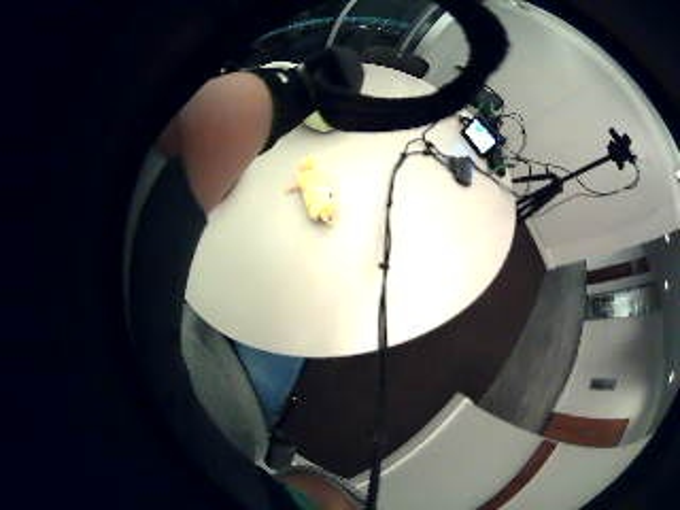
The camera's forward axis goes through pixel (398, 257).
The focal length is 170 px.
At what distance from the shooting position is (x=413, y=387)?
3.106 ft

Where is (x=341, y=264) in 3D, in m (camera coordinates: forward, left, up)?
(0.258, 0.088, -0.012)

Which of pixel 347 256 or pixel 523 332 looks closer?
pixel 347 256

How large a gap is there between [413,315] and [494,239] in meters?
0.261

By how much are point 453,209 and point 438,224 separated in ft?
0.195

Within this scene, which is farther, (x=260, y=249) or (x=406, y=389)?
(x=406, y=389)

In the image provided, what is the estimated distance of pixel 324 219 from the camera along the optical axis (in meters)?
0.247

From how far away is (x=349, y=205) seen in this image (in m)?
0.282

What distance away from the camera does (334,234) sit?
0.266m

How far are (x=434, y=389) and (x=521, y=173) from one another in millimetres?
1871

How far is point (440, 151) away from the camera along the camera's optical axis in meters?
0.378

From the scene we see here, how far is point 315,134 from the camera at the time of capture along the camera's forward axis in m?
0.298

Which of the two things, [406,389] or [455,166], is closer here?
[455,166]

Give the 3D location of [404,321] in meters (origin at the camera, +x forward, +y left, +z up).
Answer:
(0.263, -0.010, -0.102)

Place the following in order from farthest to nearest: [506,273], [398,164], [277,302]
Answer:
[506,273], [398,164], [277,302]

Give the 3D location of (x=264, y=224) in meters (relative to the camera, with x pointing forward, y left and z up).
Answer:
(0.235, 0.229, 0.056)

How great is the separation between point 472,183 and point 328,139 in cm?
36.3

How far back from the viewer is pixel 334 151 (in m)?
0.298

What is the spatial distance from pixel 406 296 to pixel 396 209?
0.504 feet

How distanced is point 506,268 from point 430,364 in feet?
3.264

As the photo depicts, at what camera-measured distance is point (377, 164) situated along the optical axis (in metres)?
0.319

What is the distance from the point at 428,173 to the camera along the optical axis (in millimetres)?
355

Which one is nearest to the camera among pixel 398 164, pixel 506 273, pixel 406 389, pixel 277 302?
pixel 277 302
